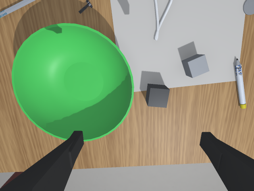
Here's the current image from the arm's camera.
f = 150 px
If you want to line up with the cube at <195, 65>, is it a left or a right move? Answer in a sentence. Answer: With the gripper as reference, the cube at <195, 65> sits to the right.
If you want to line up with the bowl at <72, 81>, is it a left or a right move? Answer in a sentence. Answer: With the gripper as reference, the bowl at <72, 81> sits to the left.
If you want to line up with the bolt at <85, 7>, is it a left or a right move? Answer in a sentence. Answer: With the gripper as reference, the bolt at <85, 7> sits to the left.
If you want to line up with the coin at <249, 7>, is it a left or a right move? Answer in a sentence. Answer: With the gripper as reference, the coin at <249, 7> sits to the right.
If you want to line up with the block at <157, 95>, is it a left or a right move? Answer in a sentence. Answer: With the gripper as reference, the block at <157, 95> sits to the right.
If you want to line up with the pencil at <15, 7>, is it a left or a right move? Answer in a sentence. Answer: With the gripper as reference, the pencil at <15, 7> sits to the left.
